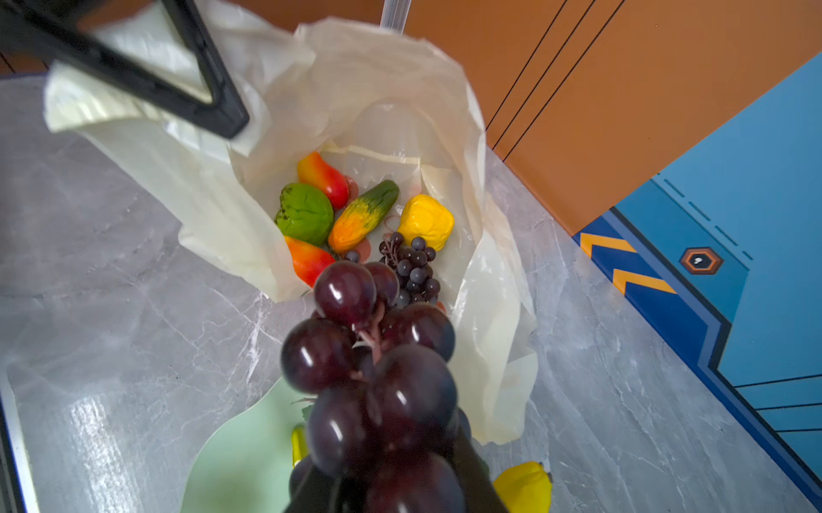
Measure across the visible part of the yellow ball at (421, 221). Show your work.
Physical span ≈ 7.0 cm
Opposite edges: (402, 212), (449, 236)
Apparent span = sqrt((449 - 402)^2 + (236 - 212)^2) = 53 px
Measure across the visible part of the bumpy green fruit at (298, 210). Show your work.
Physical span ≈ 6.2 cm
Opposite edges: (280, 204), (333, 222)
Apparent span = sqrt((333 - 280)^2 + (222 - 204)^2) = 56 px
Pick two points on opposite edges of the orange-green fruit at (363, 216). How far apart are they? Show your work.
Physical span ≈ 4.5 cm
Opposite edges: (349, 202), (375, 228)
Apparent span = sqrt((375 - 349)^2 + (228 - 202)^2) = 37 px
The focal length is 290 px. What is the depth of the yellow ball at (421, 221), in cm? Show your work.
Depth = focal length * physical span / apparent span = 290 * 7.0 / 53 = 38.3 cm
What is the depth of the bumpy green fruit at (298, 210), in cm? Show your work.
Depth = focal length * physical span / apparent span = 290 * 6.2 / 56 = 32.1 cm
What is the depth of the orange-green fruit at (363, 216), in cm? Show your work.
Depth = focal length * physical span / apparent span = 290 * 4.5 / 37 = 35.3 cm
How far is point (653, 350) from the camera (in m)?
0.473
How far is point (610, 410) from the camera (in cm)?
39.5
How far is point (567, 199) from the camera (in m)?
0.558
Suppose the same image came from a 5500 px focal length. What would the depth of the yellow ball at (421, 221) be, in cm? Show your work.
Depth = focal length * physical span / apparent span = 5500 * 7.0 / 53 = 726.4 cm
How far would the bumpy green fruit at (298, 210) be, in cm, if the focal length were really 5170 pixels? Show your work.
Depth = focal length * physical span / apparent span = 5170 * 6.2 / 56 = 572.4 cm
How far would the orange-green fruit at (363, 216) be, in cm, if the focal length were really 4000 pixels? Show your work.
Depth = focal length * physical span / apparent span = 4000 * 4.5 / 37 = 486.5 cm
